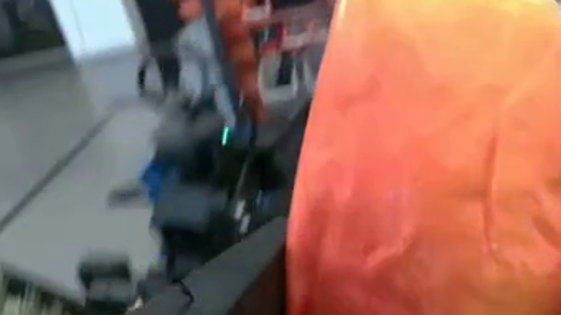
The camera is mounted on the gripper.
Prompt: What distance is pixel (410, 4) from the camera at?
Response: 81 millimetres

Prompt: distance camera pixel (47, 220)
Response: 3186 millimetres

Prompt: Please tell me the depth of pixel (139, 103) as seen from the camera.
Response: 4931 millimetres

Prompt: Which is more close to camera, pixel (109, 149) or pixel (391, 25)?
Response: pixel (391, 25)

